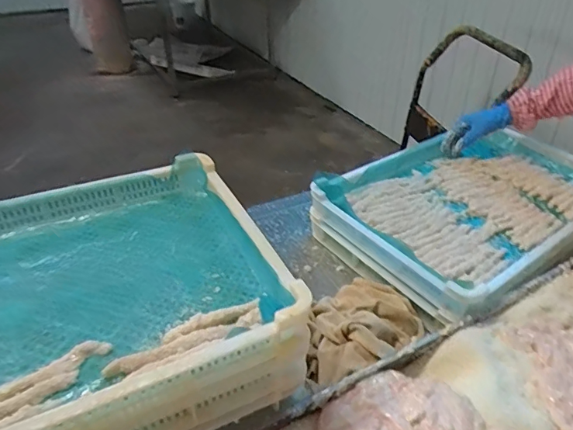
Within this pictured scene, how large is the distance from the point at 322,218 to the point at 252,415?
44.1 centimetres

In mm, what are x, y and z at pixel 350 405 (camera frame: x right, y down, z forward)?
(81, 239, 591)

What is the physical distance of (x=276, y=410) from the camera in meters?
0.579

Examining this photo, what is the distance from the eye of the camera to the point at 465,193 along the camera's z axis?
98.8 cm

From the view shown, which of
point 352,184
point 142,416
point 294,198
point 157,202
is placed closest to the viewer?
point 142,416

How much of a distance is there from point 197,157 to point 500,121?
0.692 meters

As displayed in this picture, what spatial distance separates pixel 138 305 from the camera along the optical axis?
1.885 feet

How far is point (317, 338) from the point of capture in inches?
28.83

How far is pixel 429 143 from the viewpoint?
111.5 centimetres

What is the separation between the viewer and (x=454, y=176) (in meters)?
1.043

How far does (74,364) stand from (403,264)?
20.61 inches

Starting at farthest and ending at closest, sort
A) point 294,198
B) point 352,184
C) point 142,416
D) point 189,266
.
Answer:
point 294,198
point 352,184
point 189,266
point 142,416

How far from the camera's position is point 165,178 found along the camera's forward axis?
0.765m

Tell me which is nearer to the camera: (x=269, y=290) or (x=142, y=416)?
(x=142, y=416)

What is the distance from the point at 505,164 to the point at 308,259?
1.724ft

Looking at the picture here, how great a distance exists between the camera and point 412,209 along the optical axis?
94.3cm

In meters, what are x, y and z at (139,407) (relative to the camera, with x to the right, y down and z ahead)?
(-0.144, 0.189, 0.477)

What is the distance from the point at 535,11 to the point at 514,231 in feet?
5.449

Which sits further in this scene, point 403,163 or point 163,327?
point 403,163

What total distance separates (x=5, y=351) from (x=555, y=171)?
1.095 m

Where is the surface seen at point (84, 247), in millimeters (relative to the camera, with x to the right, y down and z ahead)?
(-270, 43, 659)

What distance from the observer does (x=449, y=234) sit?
0.872 metres

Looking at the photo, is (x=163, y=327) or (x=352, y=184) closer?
(x=163, y=327)
